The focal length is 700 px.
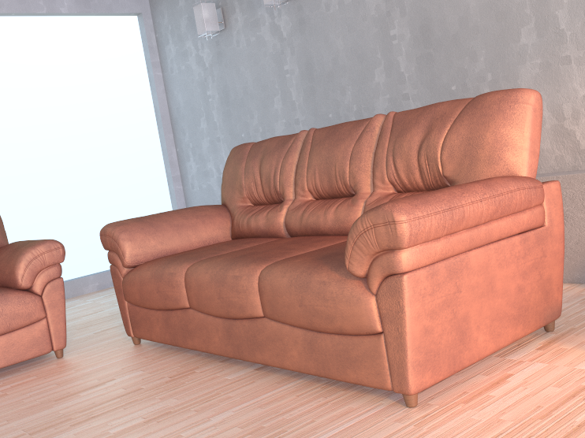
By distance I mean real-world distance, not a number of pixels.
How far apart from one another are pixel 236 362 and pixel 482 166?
1.34m

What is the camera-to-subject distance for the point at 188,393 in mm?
2752

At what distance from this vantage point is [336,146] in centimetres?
329

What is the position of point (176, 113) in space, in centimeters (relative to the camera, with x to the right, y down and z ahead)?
(-104, -95, 628)

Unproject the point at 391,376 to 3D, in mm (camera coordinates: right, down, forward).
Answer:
(311, 494, 2211)

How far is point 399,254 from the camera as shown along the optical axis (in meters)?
2.09

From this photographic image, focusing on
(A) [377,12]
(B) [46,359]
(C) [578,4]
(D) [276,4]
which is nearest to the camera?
(C) [578,4]

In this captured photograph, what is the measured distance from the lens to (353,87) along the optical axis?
4.52 m

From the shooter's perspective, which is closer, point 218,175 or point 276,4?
point 276,4

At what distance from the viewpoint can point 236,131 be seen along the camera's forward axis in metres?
5.63

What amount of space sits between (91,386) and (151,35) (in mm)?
4028

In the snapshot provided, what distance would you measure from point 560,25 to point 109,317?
321 centimetres

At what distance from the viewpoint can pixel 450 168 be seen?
2.74 m

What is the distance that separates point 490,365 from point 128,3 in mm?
4929

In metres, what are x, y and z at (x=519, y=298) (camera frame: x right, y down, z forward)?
(0.81, 0.29, 2.50)

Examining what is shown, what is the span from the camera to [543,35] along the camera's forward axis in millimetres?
3442

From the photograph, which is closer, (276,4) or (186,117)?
(276,4)

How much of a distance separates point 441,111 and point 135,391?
5.60 ft

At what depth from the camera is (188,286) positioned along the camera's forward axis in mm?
3091

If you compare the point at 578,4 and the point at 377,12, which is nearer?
the point at 578,4

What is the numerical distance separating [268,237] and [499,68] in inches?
59.8

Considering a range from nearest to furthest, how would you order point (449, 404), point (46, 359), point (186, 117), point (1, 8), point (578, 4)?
point (449, 404)
point (578, 4)
point (46, 359)
point (1, 8)
point (186, 117)

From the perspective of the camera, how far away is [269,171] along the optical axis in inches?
145
